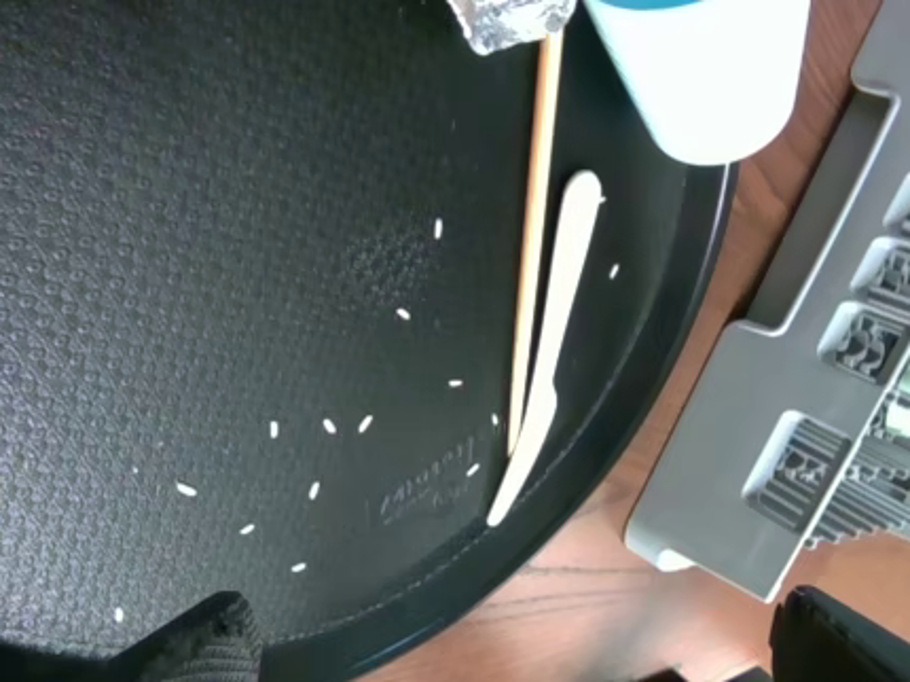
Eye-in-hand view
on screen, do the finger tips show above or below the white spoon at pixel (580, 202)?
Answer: below
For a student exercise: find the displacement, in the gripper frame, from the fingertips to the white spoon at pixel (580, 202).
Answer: right 1.0 inches; up 0.5 inches; forward 8.6 inches
